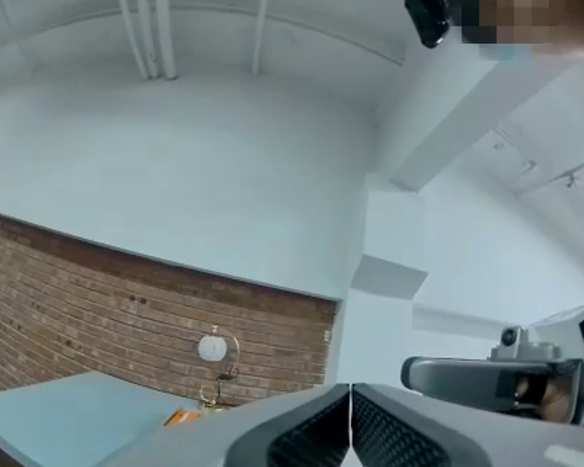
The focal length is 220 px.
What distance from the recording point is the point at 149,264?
125.4cm

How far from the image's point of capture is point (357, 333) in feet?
3.31

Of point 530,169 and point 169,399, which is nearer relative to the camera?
point 169,399

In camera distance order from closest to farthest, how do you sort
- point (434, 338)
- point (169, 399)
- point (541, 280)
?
point (169, 399) < point (434, 338) < point (541, 280)

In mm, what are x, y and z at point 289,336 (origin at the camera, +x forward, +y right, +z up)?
(1165, -36, -577)

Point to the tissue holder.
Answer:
(184, 416)

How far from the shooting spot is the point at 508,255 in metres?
1.48

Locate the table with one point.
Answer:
(50,426)

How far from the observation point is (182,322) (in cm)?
114.3

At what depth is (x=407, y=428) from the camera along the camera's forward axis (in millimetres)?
46

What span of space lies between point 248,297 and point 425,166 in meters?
1.25

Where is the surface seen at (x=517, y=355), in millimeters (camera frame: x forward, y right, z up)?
(99, 181, -94)

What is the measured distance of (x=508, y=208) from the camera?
1762 mm

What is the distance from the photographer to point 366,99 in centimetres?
186.6

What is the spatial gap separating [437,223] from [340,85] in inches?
58.29

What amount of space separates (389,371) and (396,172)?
115.6 cm

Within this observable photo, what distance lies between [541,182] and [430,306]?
2270 millimetres

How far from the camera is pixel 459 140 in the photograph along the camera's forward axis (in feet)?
2.85

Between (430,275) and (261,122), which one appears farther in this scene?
(261,122)
